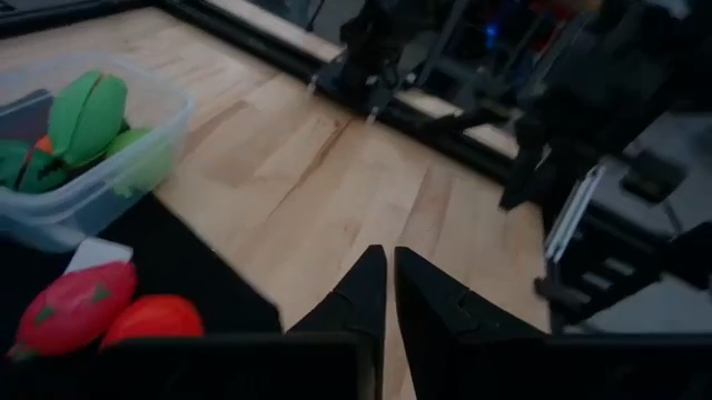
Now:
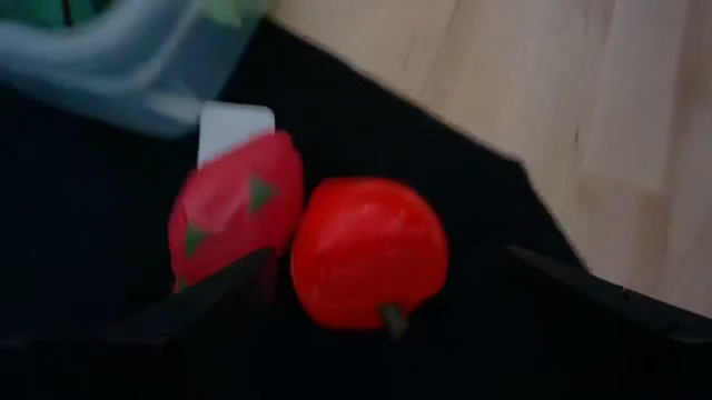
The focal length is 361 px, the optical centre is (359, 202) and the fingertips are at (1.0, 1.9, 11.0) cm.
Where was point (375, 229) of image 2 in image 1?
[158, 324]
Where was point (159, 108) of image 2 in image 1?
[55, 235]
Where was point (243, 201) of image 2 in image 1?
[87, 297]
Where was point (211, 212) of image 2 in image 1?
[64, 301]
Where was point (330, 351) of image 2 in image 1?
out of view
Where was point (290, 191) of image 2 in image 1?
[121, 296]
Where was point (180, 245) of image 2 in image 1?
[32, 317]
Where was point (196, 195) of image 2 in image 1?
[57, 289]
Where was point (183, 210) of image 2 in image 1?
[44, 297]
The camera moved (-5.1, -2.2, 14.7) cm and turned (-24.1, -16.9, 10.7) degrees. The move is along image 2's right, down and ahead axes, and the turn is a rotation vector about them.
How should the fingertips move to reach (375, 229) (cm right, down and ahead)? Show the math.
In image 1: (158, 324)
Lens distortion: small
With the camera's turn undone = (158, 324) rotated by (24.1, 16.9, -10.7) degrees = (297, 184)
Parallax in x = 297 - 375 = -78 px
Pixels from centre = 297 - 359 = -62 px
Depth = (focal length × move right - pixels from centre × move ahead) / parallax = (361 × (-5.1) - (-62) × 14.7) / (-78) = (-1841.1 - (-911.4)) / (-78) = -929.7 / (-78) = 11.9 cm
Right of the camera = (x - centre x) × depth / focal length = (375 - 359) × 11.9 / 361 = 0.5 cm
Down from the camera = (y - centre y) × depth / focal length = (229 - 202) × 11.9 / 361 = 0.9 cm
From the fingertips = (right, down, depth) - fingertips = (0.5, 0.9, 11.9) - (1.0, 1.9, 11.0) = (-0.5, -1.0, 0.9) cm
Between the fingers? maybe
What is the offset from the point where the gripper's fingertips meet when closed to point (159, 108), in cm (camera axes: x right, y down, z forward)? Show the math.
In image 1: (55, 235)
Lens distortion: small, but the shift is too small to rely on once the turn is undone
Estimated depth ≈ 15.5 cm
Right of the camera = (x - centre x) × depth / focal length = (159 - 359) × 15.5 / 361 = -8.6 cm
Down from the camera = (y - centre y) × depth / focal length = (108 - 202) × 15.5 / 361 = -4.0 cm
From the fingertips = (right, down, depth) - fingertips = (-8.6, -4.0, 15.5) - (1.0, 1.9, 11.0) = (-9.6, -5.9, 4.5) cm
Between the fingers? no
